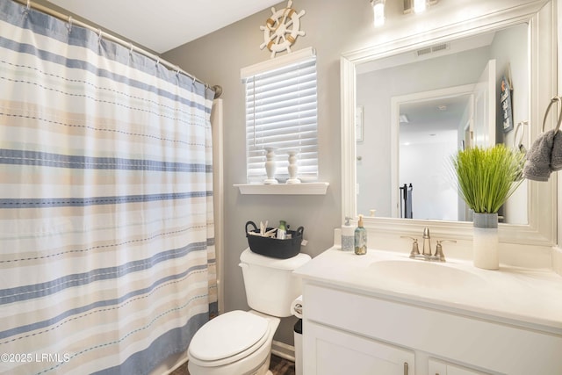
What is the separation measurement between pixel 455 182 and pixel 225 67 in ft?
5.59

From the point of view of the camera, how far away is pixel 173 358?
63.7 inches

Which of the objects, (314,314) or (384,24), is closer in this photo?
(314,314)

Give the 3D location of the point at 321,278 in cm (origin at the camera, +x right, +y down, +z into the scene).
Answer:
(16, 36, 98)

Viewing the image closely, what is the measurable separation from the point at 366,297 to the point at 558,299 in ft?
1.88

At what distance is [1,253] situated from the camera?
95cm

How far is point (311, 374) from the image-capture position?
1.02 metres

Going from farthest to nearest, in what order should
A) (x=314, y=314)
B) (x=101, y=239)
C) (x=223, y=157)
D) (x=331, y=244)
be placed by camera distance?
(x=223, y=157) > (x=331, y=244) > (x=101, y=239) > (x=314, y=314)

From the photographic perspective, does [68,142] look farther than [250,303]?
No

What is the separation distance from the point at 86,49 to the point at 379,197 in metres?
1.64

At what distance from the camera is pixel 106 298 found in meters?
1.23

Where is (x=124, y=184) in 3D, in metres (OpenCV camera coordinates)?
(-0.83, -0.01, 1.31)

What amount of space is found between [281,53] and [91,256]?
160 centimetres

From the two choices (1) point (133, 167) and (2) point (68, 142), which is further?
(1) point (133, 167)

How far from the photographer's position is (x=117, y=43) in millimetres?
1336

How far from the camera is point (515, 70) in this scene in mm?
1095

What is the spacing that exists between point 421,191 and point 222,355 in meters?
1.24

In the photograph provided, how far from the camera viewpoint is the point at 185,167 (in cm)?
164

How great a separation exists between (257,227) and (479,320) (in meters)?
1.26

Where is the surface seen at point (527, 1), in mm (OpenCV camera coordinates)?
(1034, -782, 1044)

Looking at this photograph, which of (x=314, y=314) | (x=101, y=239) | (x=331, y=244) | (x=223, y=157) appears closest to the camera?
(x=314, y=314)

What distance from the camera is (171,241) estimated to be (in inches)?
61.1

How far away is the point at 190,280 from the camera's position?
65.3 inches
